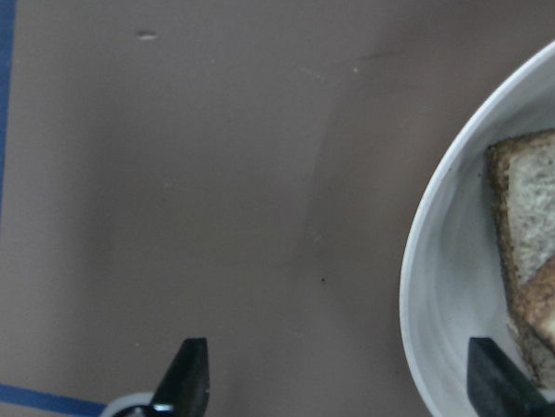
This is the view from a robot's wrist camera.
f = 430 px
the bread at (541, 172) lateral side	right
